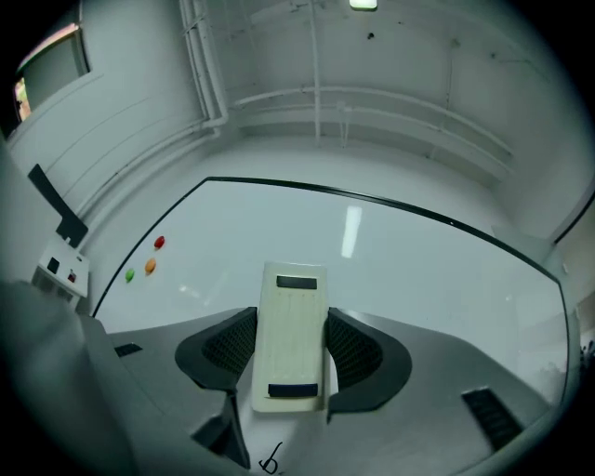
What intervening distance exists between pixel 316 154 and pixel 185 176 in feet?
4.426

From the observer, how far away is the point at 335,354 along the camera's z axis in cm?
8.4

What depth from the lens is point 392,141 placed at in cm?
123.1

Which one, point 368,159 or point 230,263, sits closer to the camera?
point 230,263

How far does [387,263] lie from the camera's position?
0.496ft

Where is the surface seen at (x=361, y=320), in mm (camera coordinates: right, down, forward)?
(41, 52, 77)

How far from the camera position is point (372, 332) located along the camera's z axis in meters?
0.061

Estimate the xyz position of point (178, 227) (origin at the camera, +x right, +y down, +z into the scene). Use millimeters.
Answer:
(-261, -24, 257)

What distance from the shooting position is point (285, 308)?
0.100m

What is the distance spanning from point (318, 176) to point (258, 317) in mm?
942

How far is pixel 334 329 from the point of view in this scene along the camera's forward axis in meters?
0.091

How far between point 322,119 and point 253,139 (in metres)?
0.973

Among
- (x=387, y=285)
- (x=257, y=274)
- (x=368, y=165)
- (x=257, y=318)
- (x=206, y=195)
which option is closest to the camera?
(x=257, y=318)

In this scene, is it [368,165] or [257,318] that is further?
[368,165]

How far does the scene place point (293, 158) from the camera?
3.614 feet

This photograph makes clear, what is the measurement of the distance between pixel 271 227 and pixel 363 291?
0.155 meters

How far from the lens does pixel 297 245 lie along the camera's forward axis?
0.608ft

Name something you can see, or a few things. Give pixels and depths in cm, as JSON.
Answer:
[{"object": "whiteboard", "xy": [418, 280], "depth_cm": 13.1}, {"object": "eraser", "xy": [290, 354], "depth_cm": 8.9}]
